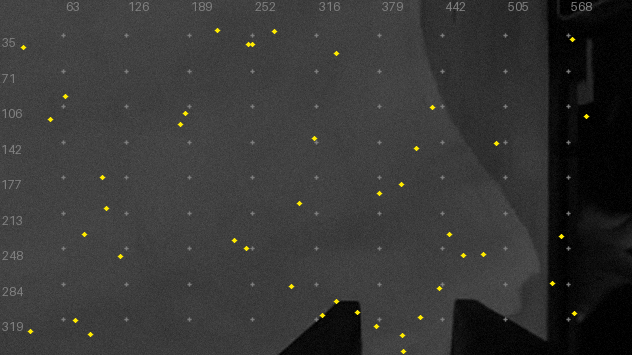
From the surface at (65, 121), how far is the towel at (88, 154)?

1.3 centimeters

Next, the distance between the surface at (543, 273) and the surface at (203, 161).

16.1 centimeters

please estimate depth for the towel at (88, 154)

19.4 centimeters

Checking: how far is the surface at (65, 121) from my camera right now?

19.4 centimeters

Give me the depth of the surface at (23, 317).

17.7 centimeters

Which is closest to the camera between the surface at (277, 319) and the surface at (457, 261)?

the surface at (277, 319)

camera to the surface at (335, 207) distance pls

22.4 centimeters

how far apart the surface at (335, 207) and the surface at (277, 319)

4.9 centimeters

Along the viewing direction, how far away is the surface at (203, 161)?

20.9 centimeters

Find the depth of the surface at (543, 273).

25.5 centimeters

